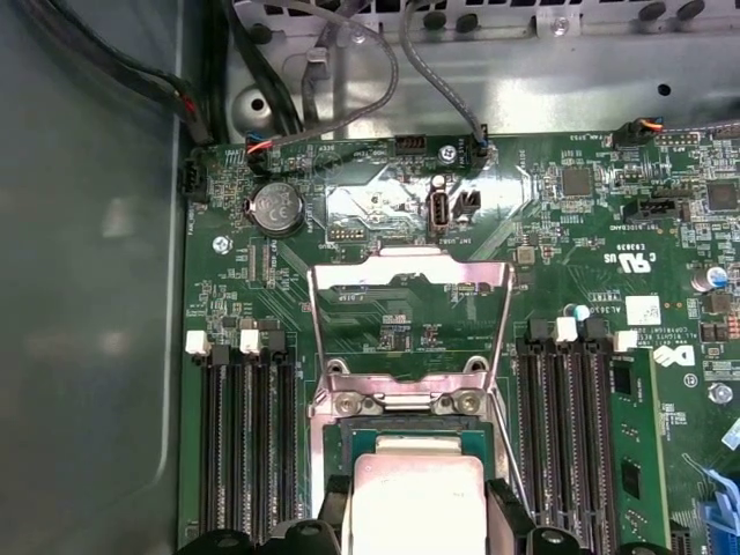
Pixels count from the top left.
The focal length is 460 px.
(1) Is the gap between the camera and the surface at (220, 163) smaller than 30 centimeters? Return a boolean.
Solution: True
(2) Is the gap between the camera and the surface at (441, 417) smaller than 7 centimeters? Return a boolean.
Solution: False
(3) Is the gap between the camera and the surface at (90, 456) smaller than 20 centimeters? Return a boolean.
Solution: True
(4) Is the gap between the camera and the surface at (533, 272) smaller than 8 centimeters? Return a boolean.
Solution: False
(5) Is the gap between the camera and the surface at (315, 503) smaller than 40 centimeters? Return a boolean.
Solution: True
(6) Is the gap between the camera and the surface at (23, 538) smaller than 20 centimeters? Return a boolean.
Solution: True
